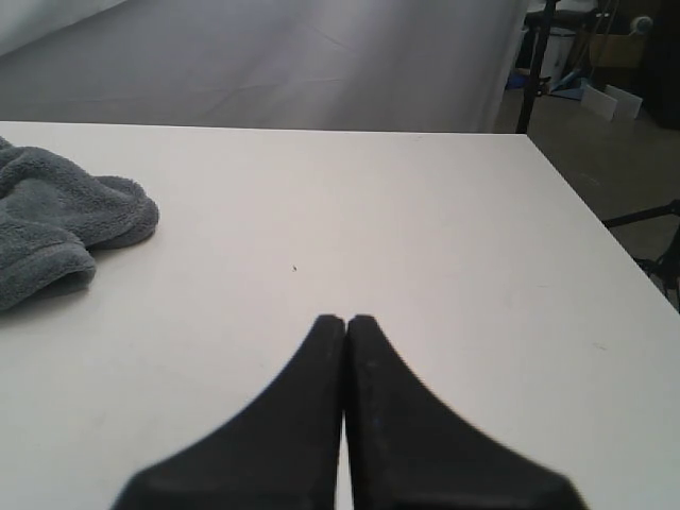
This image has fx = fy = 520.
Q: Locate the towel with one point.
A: column 53, row 233
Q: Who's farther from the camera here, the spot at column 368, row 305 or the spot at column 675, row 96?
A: The spot at column 675, row 96 is deeper.
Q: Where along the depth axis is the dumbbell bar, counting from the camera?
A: No dumbbell bar in view, so I can't say.
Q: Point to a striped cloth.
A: This image doesn't seem to have a striped cloth in it.
